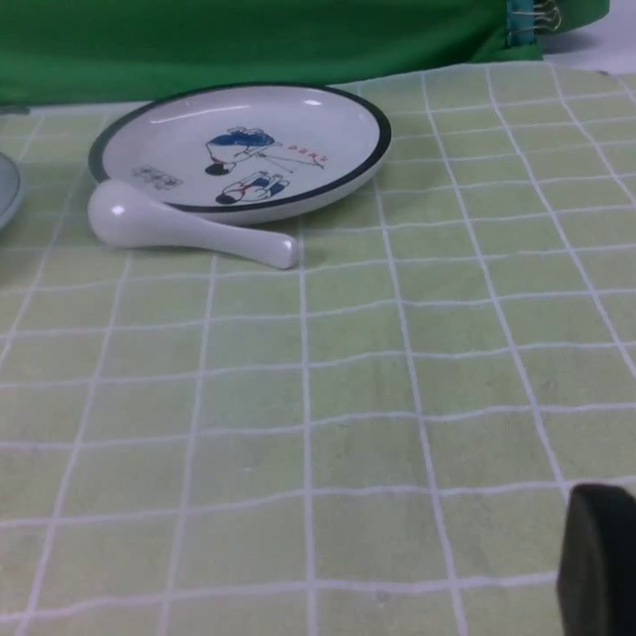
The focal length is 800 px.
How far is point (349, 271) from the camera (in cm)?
42.7
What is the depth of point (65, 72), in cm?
62.1
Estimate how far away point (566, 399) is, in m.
0.34
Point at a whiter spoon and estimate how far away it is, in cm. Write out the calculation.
Position in the image: (133, 222)
Edges: (89, 204), (285, 269)
Size in pixels = √((285 − 89)² + (269 − 204)²) = 206 px
True size ≈ 12.0 cm
Depth = focal length × true size / size in pixels = 800 × 12.0 / 206 = 46.6 cm
